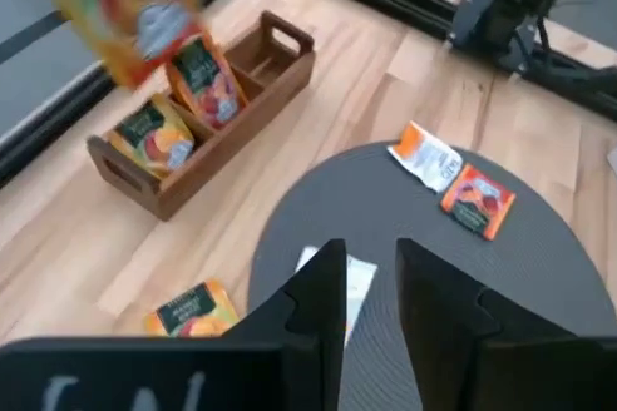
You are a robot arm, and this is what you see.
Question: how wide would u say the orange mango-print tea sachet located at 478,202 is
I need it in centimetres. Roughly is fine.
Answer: Approximately 7 cm.

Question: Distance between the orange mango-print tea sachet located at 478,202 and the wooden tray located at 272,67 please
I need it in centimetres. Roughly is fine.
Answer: Approximately 29 cm.

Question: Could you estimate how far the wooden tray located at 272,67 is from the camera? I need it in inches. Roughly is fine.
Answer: Approximately 19 in.

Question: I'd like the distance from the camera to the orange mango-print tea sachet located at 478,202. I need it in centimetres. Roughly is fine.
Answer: Approximately 45 cm.

